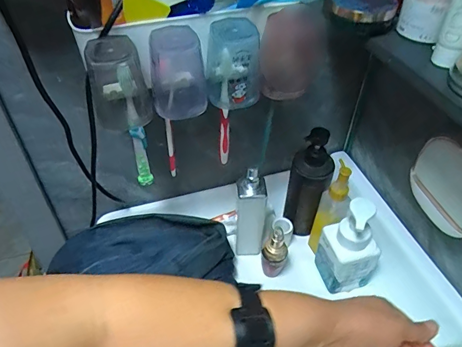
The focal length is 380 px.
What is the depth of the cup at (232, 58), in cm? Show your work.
Endpoints: (232, 17), (232, 110)
Actual size ≈ 10.3 cm
Apparent size = 110 - 17 = 93 px
Depth = focal length * actual size / apparent size = 380 * 10.3 / 93 = 42.1 cm
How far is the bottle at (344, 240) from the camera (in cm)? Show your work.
Endpoints: (352, 199), (352, 290)
Actual size ≈ 13.1 cm
Apparent size = 290 - 199 = 91 px
Depth = focal length * actual size / apparent size = 380 * 13.1 / 91 = 54.7 cm
